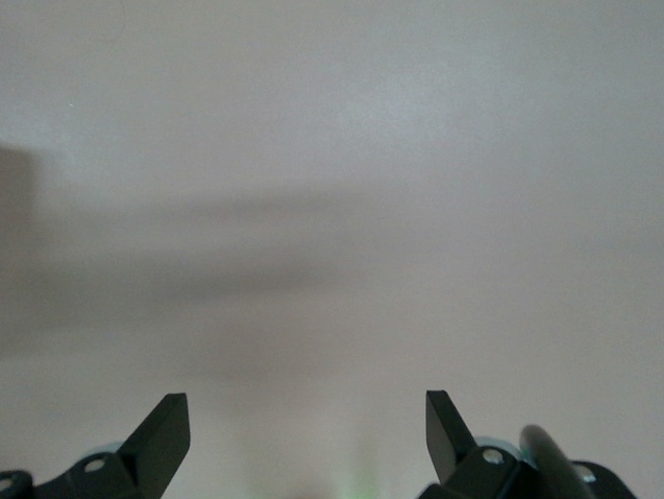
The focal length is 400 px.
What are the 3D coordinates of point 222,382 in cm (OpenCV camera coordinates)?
(-16.8, 20.4, 61.7)

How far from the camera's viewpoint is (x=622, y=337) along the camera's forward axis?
578mm

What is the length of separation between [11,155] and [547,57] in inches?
27.76

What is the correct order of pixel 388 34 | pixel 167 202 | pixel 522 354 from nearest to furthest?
pixel 388 34 → pixel 167 202 → pixel 522 354

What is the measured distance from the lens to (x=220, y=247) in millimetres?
564

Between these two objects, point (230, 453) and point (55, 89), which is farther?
point (230, 453)

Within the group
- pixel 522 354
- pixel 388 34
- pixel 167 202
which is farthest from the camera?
pixel 522 354

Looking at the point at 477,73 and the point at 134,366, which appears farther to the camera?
the point at 134,366

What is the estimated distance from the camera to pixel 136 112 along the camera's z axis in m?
0.522

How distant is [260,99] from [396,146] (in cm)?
18.5

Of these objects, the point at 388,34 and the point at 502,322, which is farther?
the point at 502,322

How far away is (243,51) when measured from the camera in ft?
1.640

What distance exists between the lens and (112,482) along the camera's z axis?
0.096 m

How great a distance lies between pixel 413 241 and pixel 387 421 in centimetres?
28.9

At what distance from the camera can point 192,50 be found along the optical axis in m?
0.501

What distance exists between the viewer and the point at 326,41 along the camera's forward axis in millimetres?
493

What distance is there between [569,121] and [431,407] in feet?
1.653

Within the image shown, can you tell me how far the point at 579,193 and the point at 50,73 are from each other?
70.4cm

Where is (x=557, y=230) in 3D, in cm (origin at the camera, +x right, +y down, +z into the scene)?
(30.5, -2.6, 54.2)

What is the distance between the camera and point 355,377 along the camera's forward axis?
1.995 feet

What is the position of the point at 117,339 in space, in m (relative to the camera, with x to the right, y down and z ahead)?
(-0.324, 0.136, 0.606)

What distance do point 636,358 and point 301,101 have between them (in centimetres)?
60.3

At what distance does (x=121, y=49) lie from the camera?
0.504 metres
